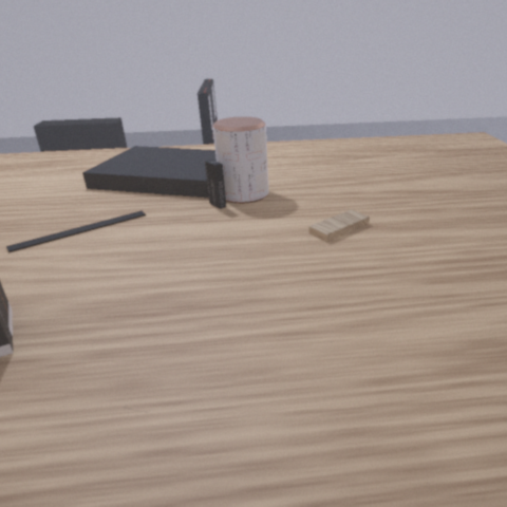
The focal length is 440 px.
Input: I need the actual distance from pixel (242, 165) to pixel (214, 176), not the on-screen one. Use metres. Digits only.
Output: 0.04
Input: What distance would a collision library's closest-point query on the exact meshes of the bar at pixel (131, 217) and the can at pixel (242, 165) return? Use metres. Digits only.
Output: 0.11
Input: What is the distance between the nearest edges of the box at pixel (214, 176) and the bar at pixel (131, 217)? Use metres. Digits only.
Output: 0.09
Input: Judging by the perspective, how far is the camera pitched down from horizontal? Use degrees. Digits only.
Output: 29
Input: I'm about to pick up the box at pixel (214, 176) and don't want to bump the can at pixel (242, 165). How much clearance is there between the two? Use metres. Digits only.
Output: 0.01
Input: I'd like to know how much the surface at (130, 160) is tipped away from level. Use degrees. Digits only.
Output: 0
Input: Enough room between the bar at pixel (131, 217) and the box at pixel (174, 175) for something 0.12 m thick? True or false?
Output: false
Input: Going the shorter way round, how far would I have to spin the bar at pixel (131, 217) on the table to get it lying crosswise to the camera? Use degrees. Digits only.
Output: 33
